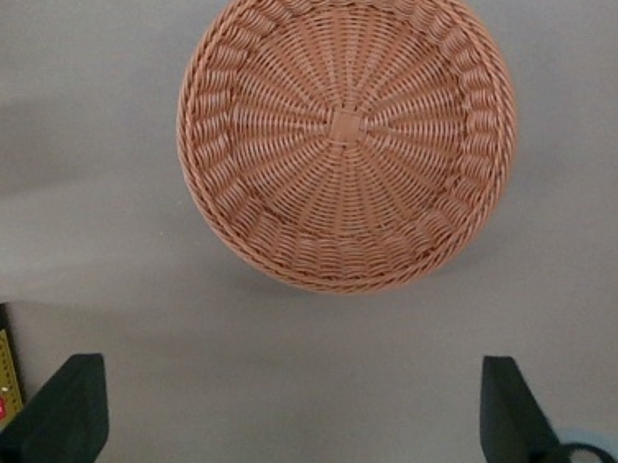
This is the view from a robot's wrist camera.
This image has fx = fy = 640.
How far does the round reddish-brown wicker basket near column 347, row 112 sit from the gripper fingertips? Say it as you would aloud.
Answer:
Seventeen inches
